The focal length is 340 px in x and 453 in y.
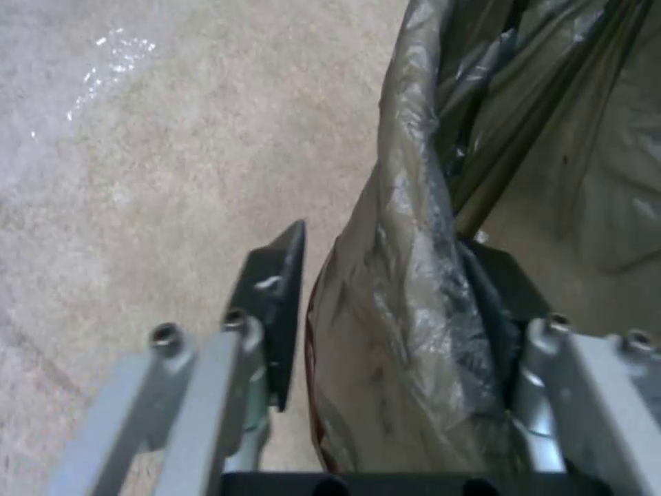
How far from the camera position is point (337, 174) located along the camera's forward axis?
366mm

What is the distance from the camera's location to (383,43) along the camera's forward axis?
0.451 m

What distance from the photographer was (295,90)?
1.274ft

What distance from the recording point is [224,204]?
1.059 feet

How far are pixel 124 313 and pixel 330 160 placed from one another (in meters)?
0.223

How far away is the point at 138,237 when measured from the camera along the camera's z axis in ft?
0.965

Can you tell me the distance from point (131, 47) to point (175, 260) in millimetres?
191

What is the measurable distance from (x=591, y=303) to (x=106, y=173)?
0.402 meters

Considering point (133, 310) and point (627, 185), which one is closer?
point (627, 185)

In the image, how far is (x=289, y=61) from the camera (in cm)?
39.9

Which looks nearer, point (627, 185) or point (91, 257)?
point (627, 185)

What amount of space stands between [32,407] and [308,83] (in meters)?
0.336

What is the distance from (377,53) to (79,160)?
347 millimetres

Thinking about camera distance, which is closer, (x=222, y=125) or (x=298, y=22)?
(x=222, y=125)

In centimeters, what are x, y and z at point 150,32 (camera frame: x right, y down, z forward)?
(-19.6, -17.9, 36.5)

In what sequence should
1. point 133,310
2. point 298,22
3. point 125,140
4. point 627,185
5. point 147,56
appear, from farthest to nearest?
point 298,22 > point 147,56 > point 125,140 > point 133,310 > point 627,185

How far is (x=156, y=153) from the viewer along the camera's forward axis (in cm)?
32.2

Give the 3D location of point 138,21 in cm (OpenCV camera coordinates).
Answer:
(-20.9, -18.9, 36.6)

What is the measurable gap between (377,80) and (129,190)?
29.6 cm

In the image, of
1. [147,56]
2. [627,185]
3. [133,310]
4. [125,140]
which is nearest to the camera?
[627,185]

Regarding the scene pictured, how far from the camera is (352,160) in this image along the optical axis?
0.377 metres

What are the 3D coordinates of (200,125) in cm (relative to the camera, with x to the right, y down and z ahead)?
(-13.2, -9.6, 34.3)

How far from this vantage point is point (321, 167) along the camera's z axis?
36.5cm
